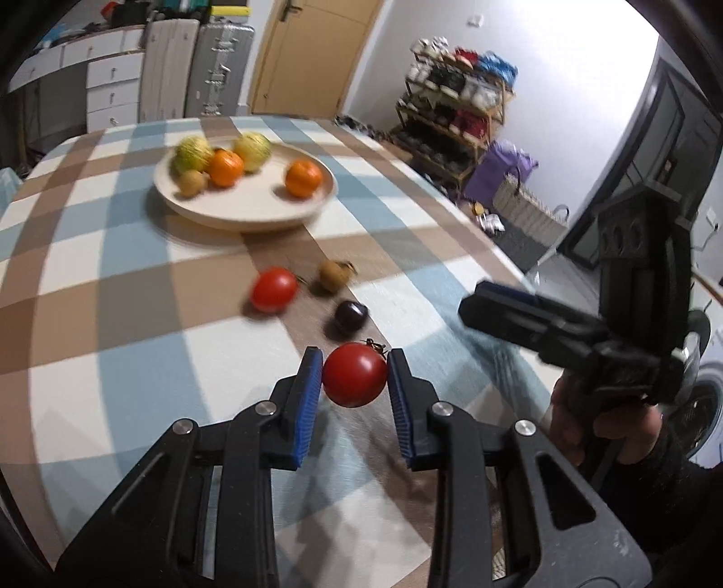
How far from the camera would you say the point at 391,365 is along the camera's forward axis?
106 mm

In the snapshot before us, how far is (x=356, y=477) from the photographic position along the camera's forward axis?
14.4 cm

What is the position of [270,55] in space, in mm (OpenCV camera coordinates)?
(-756, -2038, 1781)

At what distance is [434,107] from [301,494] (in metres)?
2.179

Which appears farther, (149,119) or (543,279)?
(543,279)

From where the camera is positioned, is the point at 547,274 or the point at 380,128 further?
the point at 380,128

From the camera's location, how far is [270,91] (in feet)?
6.842

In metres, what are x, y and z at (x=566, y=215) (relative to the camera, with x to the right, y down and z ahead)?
(1.263, -0.402, 1.272)

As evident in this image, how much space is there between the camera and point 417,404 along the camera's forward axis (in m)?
0.079

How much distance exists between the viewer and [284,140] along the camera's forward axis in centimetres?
47.8

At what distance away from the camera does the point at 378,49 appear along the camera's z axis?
2.108 metres

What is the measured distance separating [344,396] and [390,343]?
0.419 ft

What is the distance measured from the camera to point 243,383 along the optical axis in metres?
0.166

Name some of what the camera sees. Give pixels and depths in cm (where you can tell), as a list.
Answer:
- red tomato (355,381): 10.7 cm
- brown round fruit (335,275): 23.4 cm
- shoe rack (452,104): 158.3 cm
- dark plum (349,317): 21.2 cm
- cream plate (246,212)
- purple bag (497,174): 138.2 cm

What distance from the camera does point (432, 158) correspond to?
1.764 metres

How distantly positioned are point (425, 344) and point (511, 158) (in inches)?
62.33

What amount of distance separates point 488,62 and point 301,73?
172.7cm

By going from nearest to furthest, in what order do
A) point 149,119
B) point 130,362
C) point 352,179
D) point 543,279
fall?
point 130,362
point 352,179
point 149,119
point 543,279
